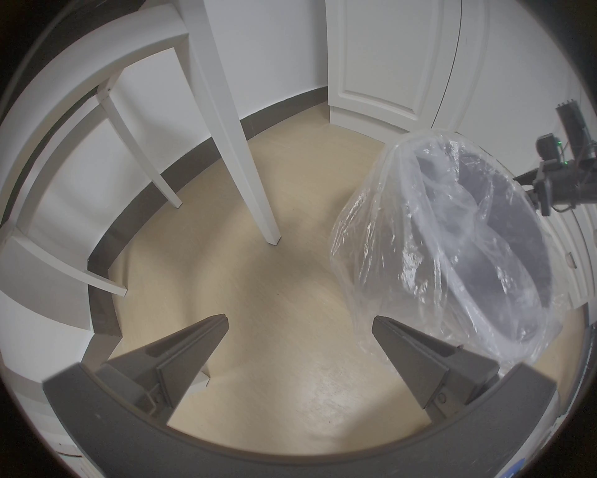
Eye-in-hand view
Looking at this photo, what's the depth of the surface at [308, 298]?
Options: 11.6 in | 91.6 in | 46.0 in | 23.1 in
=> 11.6 in
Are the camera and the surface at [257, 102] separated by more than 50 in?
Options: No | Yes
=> No
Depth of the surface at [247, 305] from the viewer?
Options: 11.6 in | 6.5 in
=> 11.6 in
